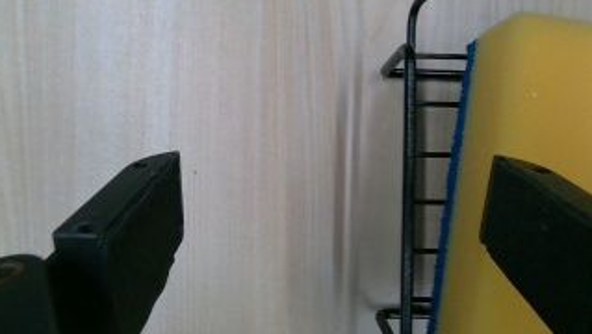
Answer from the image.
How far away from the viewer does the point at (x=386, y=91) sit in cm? 18.0 cm
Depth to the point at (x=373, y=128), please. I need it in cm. 18.0 cm
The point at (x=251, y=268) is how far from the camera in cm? 18.2 cm
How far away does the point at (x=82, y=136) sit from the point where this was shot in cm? 17.6 cm
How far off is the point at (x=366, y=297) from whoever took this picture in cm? 18.4 cm
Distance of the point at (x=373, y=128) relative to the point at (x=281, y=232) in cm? 6.2 cm
